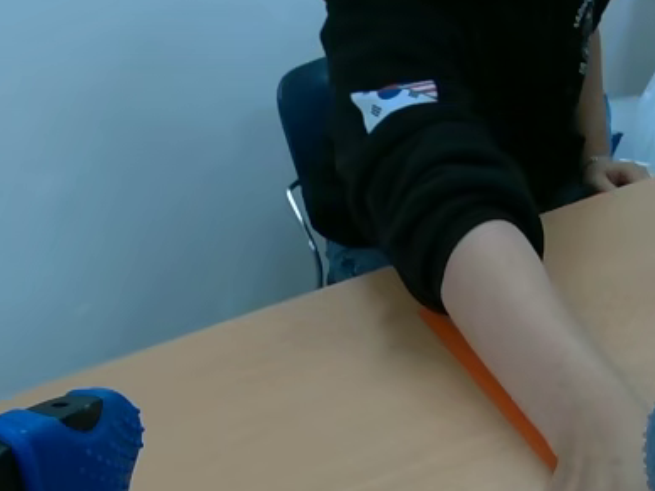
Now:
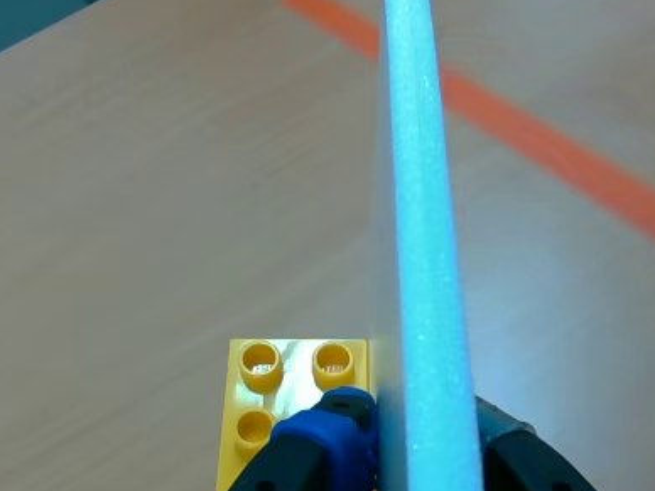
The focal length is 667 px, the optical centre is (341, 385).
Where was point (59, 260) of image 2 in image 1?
[243, 436]
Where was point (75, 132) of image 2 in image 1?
[272, 364]
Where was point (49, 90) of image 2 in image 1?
[265, 336]
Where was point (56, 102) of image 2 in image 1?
[267, 344]
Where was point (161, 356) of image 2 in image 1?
out of view
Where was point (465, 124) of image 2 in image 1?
[487, 406]
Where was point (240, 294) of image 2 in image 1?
[331, 476]
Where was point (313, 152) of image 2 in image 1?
[397, 405]
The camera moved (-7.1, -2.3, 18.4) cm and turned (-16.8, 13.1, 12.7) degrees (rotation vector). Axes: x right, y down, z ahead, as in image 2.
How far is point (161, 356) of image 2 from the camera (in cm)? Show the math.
In image 1: out of view, so can't triangulate
Depth by eye ≈ 24.5 cm
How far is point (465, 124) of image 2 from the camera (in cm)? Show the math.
In image 1: (487, 406)
Lens distortion: small
With the camera's turn undone = (487, 406) rotated by (16.8, -13.1, -12.7) degrees = (314, 192)
Disparity in x = 314 - 465 = -151 px
Pixels from centre = 314 - 341 = -27 px
Depth = (focal length * move right - pixels from centre * move ahead) / disparity = (667 * (-7.1) - (-27) * 18.4) / (-151) = (-4735.7 - (-496.8)) / (-151) = -4238.9 / (-151) = 28.1 cm
